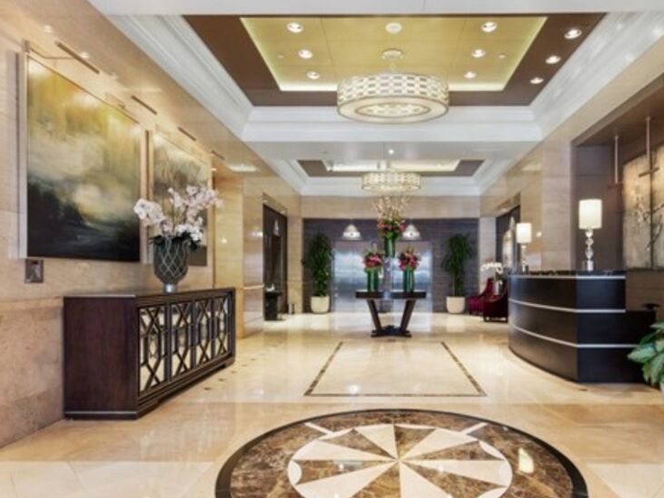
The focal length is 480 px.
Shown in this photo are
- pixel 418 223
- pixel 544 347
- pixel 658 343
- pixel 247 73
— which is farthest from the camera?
pixel 418 223

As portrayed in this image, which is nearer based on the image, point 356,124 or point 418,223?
point 356,124

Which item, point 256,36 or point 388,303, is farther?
point 388,303

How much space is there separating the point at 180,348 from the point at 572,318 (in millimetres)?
4098

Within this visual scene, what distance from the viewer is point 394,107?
18.9 feet

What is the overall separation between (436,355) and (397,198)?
21.4 ft

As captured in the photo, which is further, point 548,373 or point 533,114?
point 533,114

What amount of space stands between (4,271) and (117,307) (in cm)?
80

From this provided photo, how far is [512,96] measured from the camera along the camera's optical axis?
722 centimetres

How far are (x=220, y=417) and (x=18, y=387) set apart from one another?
1405mm

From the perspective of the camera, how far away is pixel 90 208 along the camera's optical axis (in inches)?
171

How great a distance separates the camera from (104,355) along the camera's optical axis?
407 centimetres

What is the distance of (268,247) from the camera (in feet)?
39.1

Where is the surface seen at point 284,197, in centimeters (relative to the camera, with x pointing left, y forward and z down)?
(114, 1237, -128)

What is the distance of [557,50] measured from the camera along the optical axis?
5.71m

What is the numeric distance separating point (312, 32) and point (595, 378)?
16.2 feet

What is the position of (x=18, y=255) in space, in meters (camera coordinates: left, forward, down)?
(2.17, 3.63, 0.06)

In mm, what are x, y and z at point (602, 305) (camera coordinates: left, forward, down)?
(-2881, 4763, 600)

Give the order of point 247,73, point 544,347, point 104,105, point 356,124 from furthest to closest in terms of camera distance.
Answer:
point 356,124
point 247,73
point 544,347
point 104,105

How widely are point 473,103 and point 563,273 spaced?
355 centimetres

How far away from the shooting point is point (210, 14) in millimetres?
4684

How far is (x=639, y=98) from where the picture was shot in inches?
223

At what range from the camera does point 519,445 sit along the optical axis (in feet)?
10.0
